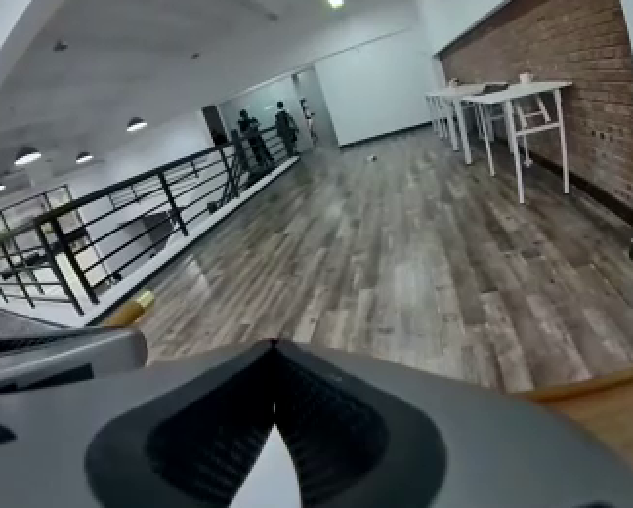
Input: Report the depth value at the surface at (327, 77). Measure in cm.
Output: Around 501.6 centimetres.
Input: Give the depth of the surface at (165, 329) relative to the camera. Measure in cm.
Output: Looks like 186.7 centimetres.
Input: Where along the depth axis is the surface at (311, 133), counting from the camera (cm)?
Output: Somewhere near 529.5 centimetres.
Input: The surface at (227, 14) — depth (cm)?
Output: It's 398.2 centimetres away.
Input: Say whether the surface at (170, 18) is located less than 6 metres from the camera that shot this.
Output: yes
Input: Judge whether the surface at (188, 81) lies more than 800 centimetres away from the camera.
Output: no
